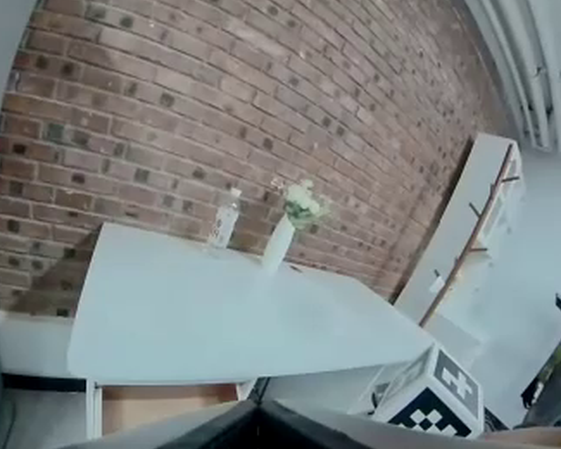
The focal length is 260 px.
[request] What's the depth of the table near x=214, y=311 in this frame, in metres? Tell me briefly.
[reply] In this image, the depth of the table near x=214, y=311 is roughly 0.506m.
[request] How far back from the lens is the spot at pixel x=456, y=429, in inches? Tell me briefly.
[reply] Looking through the camera, the spot at pixel x=456, y=429 is about 5.2in away.
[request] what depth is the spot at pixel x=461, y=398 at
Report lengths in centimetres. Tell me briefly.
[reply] The distance from the camera to the spot at pixel x=461, y=398 is 14.5cm.
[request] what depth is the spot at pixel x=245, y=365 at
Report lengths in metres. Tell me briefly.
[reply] The spot at pixel x=245, y=365 sits 0.387m from the camera.
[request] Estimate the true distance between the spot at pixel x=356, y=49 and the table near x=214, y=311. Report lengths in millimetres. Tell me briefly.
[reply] The table near x=214, y=311 lies at a distance from the spot at pixel x=356, y=49 of about 1088mm.
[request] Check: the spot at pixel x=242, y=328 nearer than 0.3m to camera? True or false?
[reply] false
